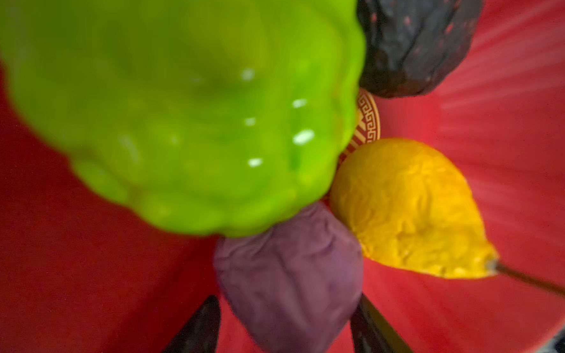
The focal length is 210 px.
Operator: The point at 297,240 is how far from the point at 473,20?
A. 4 centimetres
B. 2 centimetres
C. 1 centimetre
D. 8 centimetres
Robot: D
Operator: Quick one: depth of the point at 415,340?
A. 11 centimetres
B. 6 centimetres
C. 3 centimetres
D. 2 centimetres
Robot: A
Operator: How far off is the point at 297,240 from whoever took this picture?
A. 6 centimetres
B. 11 centimetres
Robot: A
Operator: which one is more distant the point at 383,197 or the point at 434,111
A. the point at 434,111
B. the point at 383,197
Robot: A
Operator: Between the point at 415,340 and the point at 383,197, how far is it?
A. 8 centimetres
B. 4 centimetres
Robot: A
Operator: Based on this photo, what's the distance between the point at 96,197 and the point at 434,111?
A. 27 centimetres
B. 16 centimetres
Robot: B
